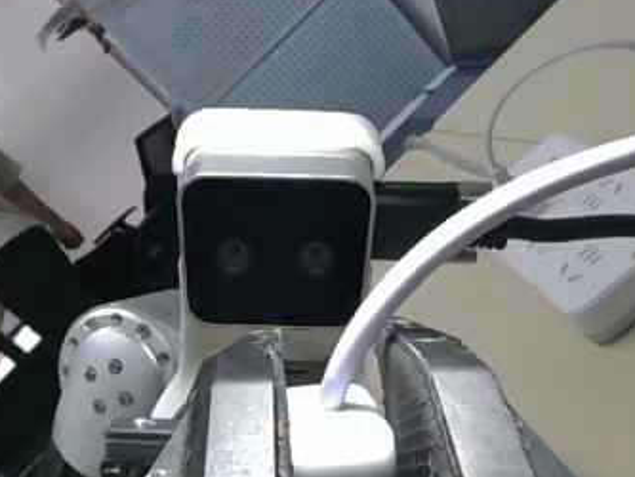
point (437, 367) distance from viewpoint (cm) ... 8.2
depth at point (88, 336) (cm) ... 28.2
nearer the camera, point (130, 306) or point (491, 390) ... point (491, 390)
point (189, 426) distance from lens (cm) ... 7.4
point (433, 348) distance to camera (cm) ... 8.6
point (216, 277) camera distance (cm) ... 15.9
point (491, 390) to point (189, 426) straight line (cm) ... 3.1
dist point (433, 348) to point (437, 367) (cm) ... 0.4
